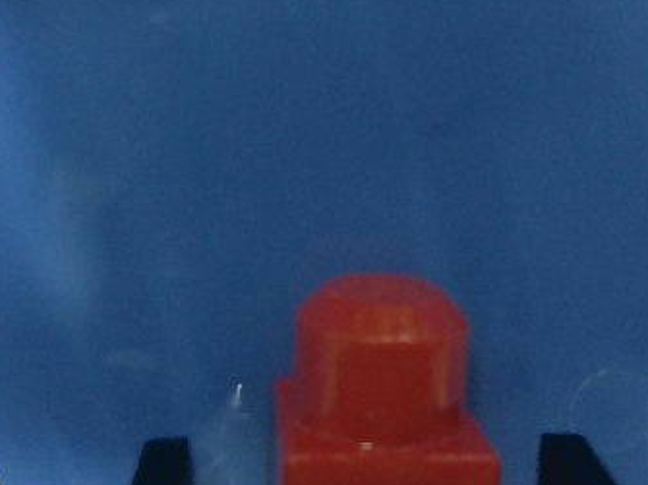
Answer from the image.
The point at (93, 20) has a depth from the camera of 15.4 cm.
Along the camera's viewing axis, the point at (627, 410) is 18.4 cm out.
Between the point at (57, 321) and the point at (627, 410), the distance is 11.3 cm.
The image puts the point at (246, 464) at a depth of 18.2 cm.
In camera coordinates, the point at (488, 325) has a depth of 17.6 cm.
Measured point to point, the point at (488, 325) and the point at (294, 327) are 3.7 cm apart.
From the viewpoint of this photo, the point at (294, 327) is 17.5 cm away.
